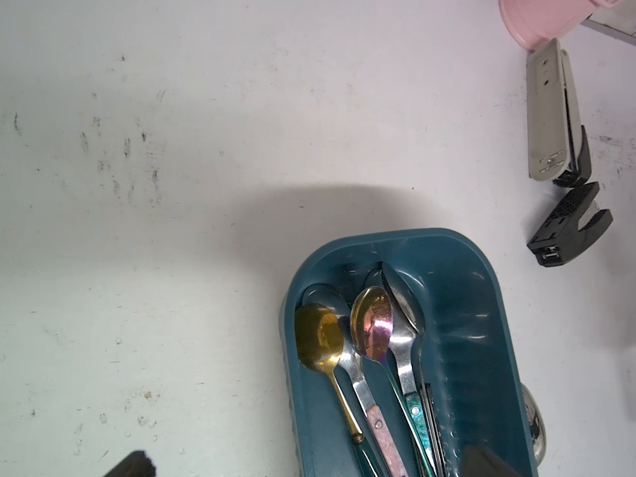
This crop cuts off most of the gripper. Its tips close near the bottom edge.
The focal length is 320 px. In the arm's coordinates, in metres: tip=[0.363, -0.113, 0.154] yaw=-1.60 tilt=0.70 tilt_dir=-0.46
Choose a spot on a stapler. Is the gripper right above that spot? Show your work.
Stapler: at (559, 146)
Where the gripper would land: (243, 390)
Offset right in the image ≈ 0.321 m
Offset up in the image ≈ 0.221 m
Image right, in the arm's axes = (cos(yaw), sin(yaw)) = (cos(-1.60), sin(-1.60)) = (-0.029, -1.000)
Image up, in the arm's axes = (-sin(yaw), cos(yaw)) = (1.000, -0.029)
Move = offset right × image right + offset up × image up = 0.321 × (-0.029, -1.000) + 0.221 × (1.000, -0.029) = (0.212, -0.327) m
New position = tip + move = (0.363, -0.113) + (0.212, -0.327) = (0.575, -0.440) m
Distance to move = √(0.212² + (-0.327)²) = 0.390 m
Lined up (within 0.02 m)? 0.390 ≥ 0.02, so no
